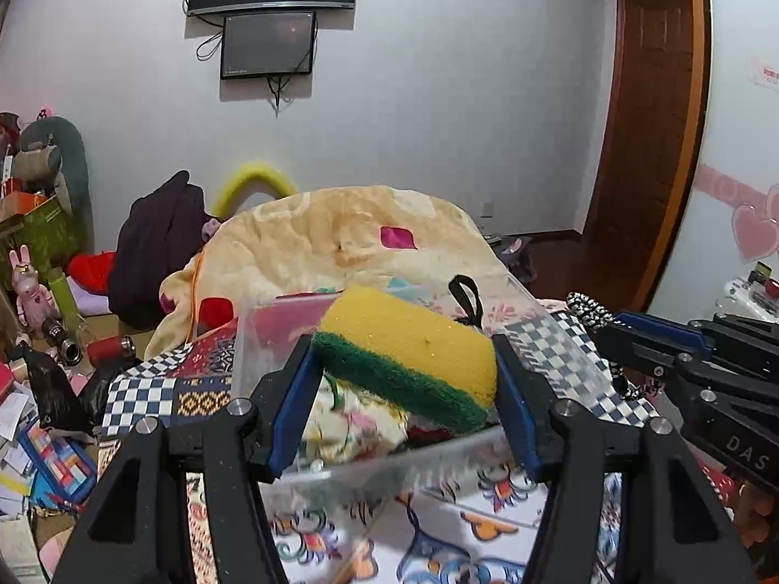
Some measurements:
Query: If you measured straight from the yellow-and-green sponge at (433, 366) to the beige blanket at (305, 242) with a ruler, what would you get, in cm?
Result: 70.4 centimetres
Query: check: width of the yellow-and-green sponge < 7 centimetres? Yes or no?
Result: yes
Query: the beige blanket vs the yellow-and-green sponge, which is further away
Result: the beige blanket
